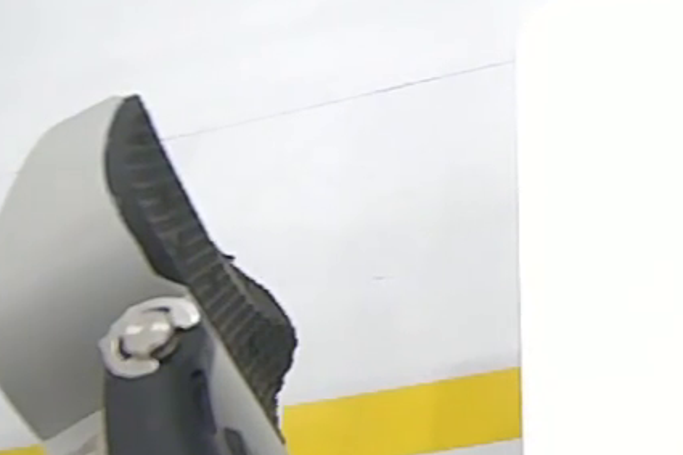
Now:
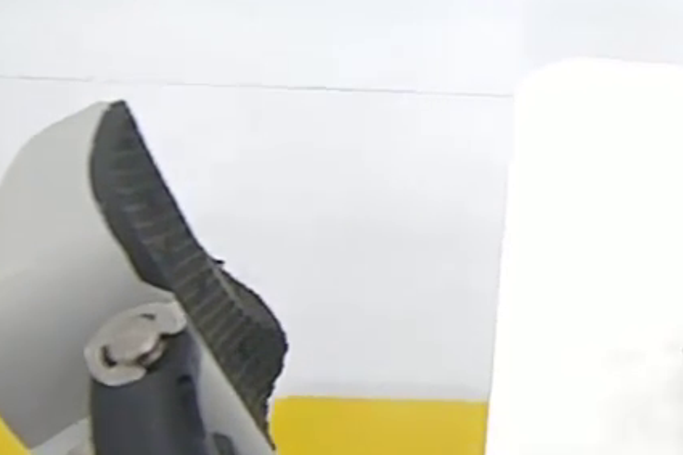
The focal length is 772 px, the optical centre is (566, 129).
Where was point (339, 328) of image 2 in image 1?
[471, 309]
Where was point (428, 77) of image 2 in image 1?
[505, 47]
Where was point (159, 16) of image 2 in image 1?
[250, 56]
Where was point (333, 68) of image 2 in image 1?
[415, 62]
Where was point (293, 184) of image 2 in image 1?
[401, 182]
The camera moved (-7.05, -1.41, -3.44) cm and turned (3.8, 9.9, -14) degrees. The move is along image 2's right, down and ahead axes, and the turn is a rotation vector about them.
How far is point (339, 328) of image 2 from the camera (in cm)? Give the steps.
In image 1: (471, 309)
Lens distortion: small
Corrected for the turn = (471, 309) rotated by (-3.8, -9.9, 14) degrees = (279, 325)
Parallax in x = 279 − 339 = -60 px
Pixels from centre = 279 − 566 = -287 px
Depth = (focal length × move right − pixels from centre × move ahead) / parallax = (772 × (-7.05) − (-287) × (-3.44)) / (-60) = (-5442.6 − 987.28) / (-60) = -6429.88 / (-60) = 107.2 cm
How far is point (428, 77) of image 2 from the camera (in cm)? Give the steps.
In image 1: (505, 47)
Lens distortion: small
Corrected for the turn = (505, 47) rotated by (-3.8, -9.9, 14) degrees = (386, 68)
Parallax in x = 386 − 428 = -42 px
Pixels from centre = 386 − 566 = -180 px
Depth = (focal length × move right − pixels from centre × move ahead) / parallax = (772 × (-7.05) − (-180) × (-3.44)) / (-42) = (-5442.6 − 619.2) / (-42) = -6061.8 / (-42) = 144.3 cm
